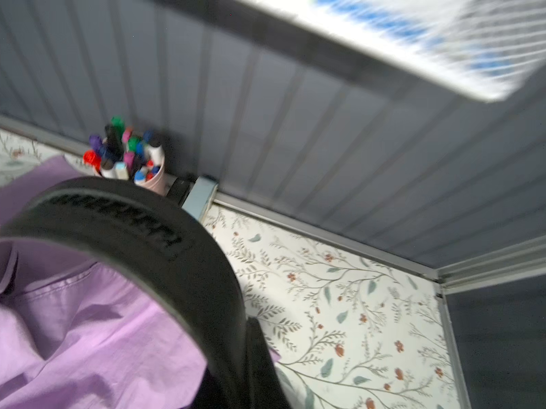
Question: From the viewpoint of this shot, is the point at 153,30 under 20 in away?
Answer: yes

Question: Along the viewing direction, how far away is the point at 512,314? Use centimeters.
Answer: 47.3 cm

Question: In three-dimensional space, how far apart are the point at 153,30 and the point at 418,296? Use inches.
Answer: 24.4 in

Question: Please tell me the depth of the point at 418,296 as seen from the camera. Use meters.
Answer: 0.511 m

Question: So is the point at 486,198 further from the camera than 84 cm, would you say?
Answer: no

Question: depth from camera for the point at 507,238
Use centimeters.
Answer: 45.8 cm

